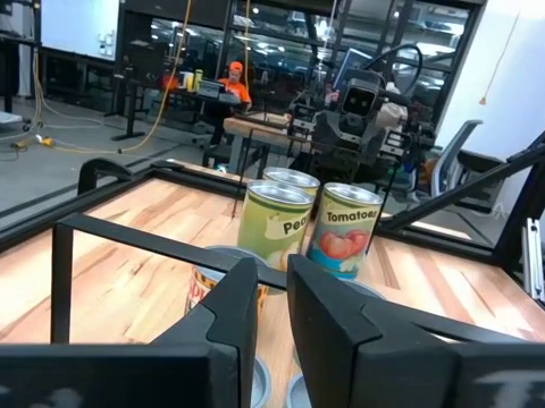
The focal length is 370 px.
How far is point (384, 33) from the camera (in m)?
4.532
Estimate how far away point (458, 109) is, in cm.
446.3
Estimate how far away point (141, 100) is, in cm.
480.4
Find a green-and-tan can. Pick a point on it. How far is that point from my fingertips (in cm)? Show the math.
Where the fingertips would meet: at (270, 271), depth ≈ 11.0 cm
Green-and-tan can: at (276, 207), depth ≈ 33.9 cm
Forward = object depth − fingertip depth = 33.9 − 11.0 = 22.9 cm
Right of the fingertips ≈ 2.7 cm
Down from the fingertips ≈ -1.9 cm
Total distance = √(forward² + right² + down²) = √(22.9² + 2.7² + (-1.9)²) = 23.1 cm
